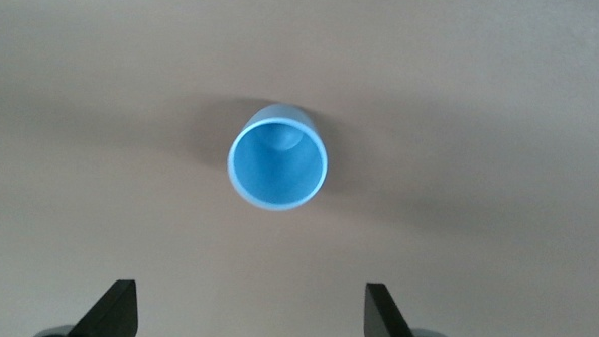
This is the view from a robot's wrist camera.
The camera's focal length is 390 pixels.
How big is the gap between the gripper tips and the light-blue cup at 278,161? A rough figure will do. 10in
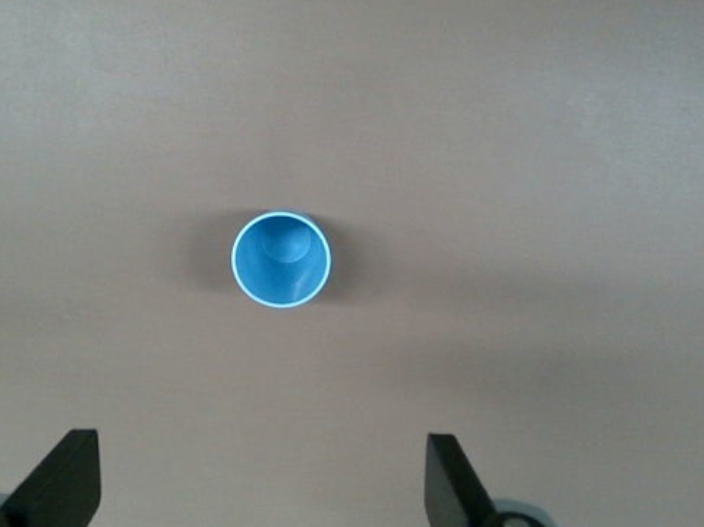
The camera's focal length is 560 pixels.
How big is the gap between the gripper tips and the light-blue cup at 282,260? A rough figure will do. 15in
